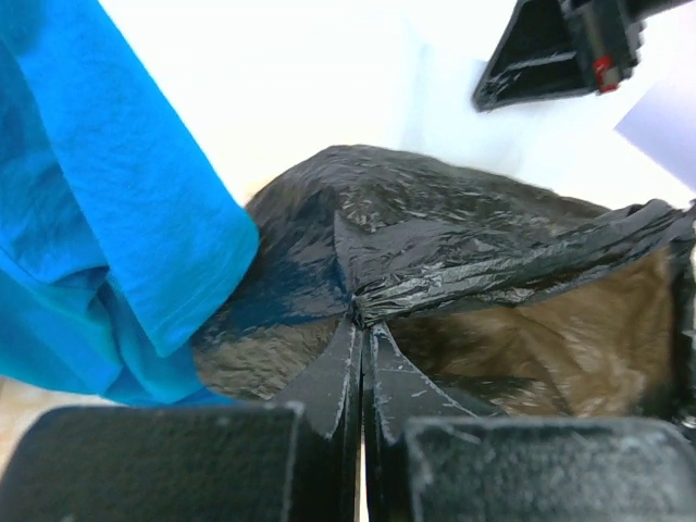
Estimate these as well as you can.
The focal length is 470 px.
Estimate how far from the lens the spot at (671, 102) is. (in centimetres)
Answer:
70.3 centimetres
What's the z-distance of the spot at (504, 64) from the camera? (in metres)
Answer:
0.283 metres
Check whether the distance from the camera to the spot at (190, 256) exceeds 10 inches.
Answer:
no
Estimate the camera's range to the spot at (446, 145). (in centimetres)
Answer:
36.0 centimetres
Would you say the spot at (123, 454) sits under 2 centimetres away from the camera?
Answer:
no
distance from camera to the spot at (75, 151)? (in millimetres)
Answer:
159 millimetres
